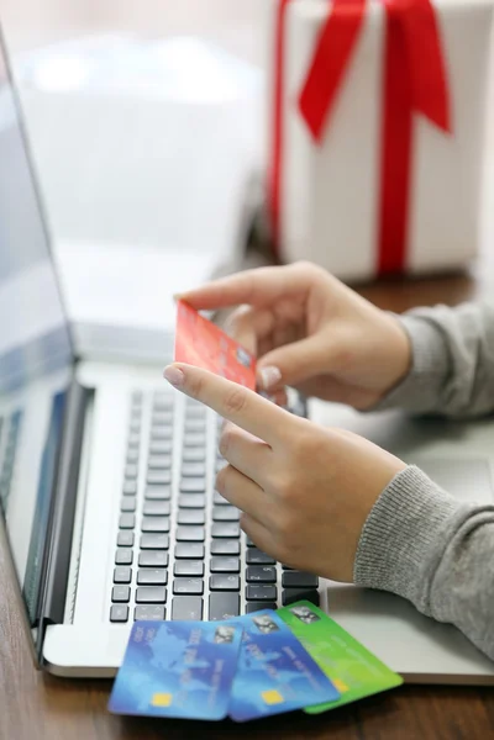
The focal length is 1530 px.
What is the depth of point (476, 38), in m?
1.078
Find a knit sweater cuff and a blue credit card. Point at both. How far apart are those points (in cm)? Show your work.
Knit sweater cuff: pixel (404, 537), depth ≈ 79.5 cm
Blue credit card: pixel (178, 669), depth ≈ 74.6 cm
Offset across the image ≈ 12.9 cm
Depth offset = 79.5 − 74.6 = 4.9 cm
Straight-line distance = √(offset across the image² + depth offset²) = √(12.9² + 4.9²) = 13.8 cm
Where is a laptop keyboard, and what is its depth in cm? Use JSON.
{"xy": [185, 524], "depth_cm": 86.5}
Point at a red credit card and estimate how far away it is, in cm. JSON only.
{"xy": [211, 348], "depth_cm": 86.6}
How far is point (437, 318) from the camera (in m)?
0.974
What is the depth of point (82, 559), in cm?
83.7
